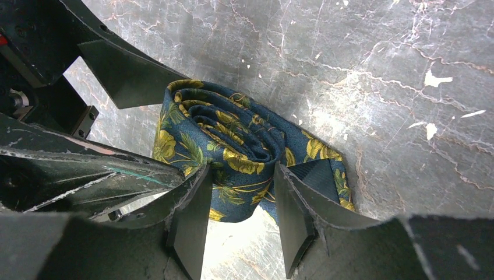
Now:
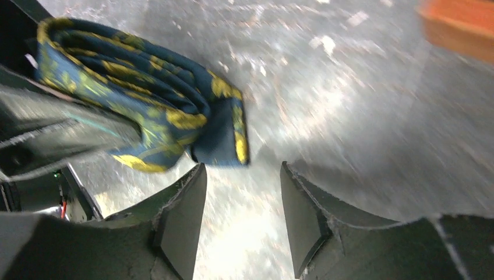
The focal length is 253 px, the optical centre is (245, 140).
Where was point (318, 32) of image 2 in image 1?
[422, 116]
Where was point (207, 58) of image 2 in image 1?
[277, 105]
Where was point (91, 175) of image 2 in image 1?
hidden
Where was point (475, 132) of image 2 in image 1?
out of view
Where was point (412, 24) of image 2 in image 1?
out of view
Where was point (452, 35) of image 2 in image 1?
out of view
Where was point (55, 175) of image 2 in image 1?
hidden
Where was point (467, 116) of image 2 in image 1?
out of view
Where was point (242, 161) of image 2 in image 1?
hidden
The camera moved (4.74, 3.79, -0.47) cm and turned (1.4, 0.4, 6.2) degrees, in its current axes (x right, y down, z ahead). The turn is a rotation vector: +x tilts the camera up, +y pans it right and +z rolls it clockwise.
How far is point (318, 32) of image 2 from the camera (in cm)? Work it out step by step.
In image 1: (422, 116)
Lens distortion: small
With the camera's turn undone = (422, 116) rotated by (-1.4, -0.4, -6.2) degrees = (416, 104)
Parallax in x = 416 - 318 = 98 px
Pixels from centre = 416 - 245 = 171 px
Depth = (focal length × move right - pixels from centre × move ahead) / parallax = (253 × 4.74 - 171 × (-0.47)) / 98 = (1199.22 - (-80.37)) / 98 = 1279.59 / 98 = 13.1 cm
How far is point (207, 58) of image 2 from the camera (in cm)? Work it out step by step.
In image 1: (277, 105)
Lens distortion: small
With the camera's turn undone = (277, 105) rotated by (-1.4, -0.4, -6.2) degrees = (271, 108)
Parallax in x = 271 - 207 = 64 px
Pixels from centre = 271 - 245 = 26 px
Depth = (focal length × move right - pixels from centre × move ahead) / parallax = (253 × 4.74 - 26 × (-0.47)) / 64 = (1199.22 - (-12.22)) / 64 = 1211.44 / 64 = 18.9 cm
